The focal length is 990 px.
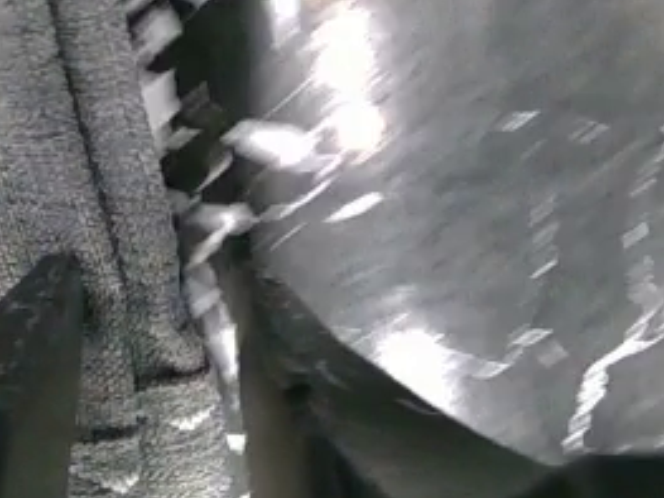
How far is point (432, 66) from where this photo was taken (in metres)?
0.14

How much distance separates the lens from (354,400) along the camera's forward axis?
96mm

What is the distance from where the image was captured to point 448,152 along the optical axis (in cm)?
15.3

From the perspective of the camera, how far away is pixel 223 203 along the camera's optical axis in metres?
0.15

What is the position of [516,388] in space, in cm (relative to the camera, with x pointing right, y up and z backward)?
(3.1, -2.3, -17.9)

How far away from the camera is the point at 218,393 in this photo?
0.543 feet

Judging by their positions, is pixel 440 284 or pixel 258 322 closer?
pixel 258 322

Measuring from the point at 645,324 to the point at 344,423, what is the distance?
0.10m

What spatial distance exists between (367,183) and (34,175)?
50mm

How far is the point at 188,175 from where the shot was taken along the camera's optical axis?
14.6 cm

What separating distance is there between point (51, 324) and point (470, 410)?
8.9 cm

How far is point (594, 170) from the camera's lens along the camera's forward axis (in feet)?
0.52

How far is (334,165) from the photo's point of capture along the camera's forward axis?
15.0 centimetres

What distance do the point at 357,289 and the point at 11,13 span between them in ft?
0.23

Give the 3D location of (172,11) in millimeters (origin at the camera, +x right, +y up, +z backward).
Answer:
(-22, 33, -133)

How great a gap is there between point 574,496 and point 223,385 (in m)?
0.14

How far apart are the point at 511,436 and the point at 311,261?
0.176 feet

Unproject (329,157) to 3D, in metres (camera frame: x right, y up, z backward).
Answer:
(-0.001, 0.014, -0.149)

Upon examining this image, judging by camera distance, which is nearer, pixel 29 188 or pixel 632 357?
pixel 29 188

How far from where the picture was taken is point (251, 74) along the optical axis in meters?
0.14
